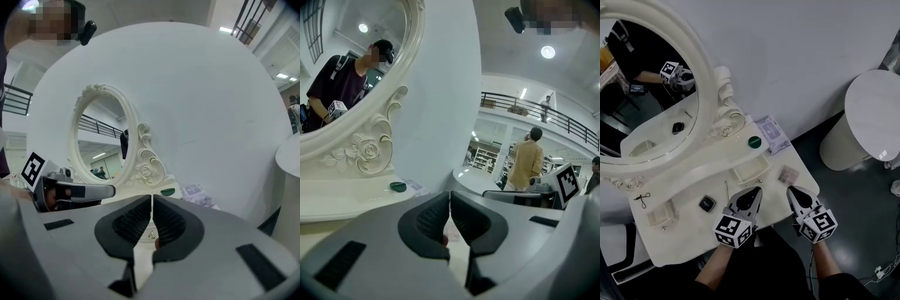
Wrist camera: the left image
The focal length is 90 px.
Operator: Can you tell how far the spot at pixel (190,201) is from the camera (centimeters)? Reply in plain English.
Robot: From where the picture was taken, the spot at pixel (190,201) is about 26.4 centimeters away.
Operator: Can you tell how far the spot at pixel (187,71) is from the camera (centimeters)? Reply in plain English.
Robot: From where the picture was taken, the spot at pixel (187,71) is about 42.4 centimeters away.
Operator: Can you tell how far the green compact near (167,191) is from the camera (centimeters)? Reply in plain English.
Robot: From where the picture was taken, the green compact near (167,191) is about 31.6 centimeters away.
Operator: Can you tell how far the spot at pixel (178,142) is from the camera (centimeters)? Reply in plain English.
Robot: From where the picture was taken, the spot at pixel (178,142) is about 43.6 centimeters away.
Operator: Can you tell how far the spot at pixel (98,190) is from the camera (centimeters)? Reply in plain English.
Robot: From where the picture was taken, the spot at pixel (98,190) is about 13.0 centimeters away.
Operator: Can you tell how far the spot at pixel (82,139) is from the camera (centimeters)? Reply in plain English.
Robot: From where the picture was taken, the spot at pixel (82,139) is about 301.0 centimeters away.
